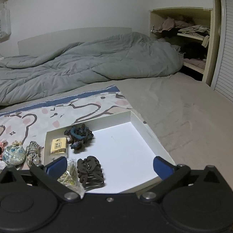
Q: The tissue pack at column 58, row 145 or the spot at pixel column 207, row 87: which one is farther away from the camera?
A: The spot at pixel column 207, row 87
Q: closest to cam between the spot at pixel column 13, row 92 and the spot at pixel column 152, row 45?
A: The spot at pixel column 13, row 92
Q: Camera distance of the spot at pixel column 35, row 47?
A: Around 96.7 cm
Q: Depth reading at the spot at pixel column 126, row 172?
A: Around 33.4 cm
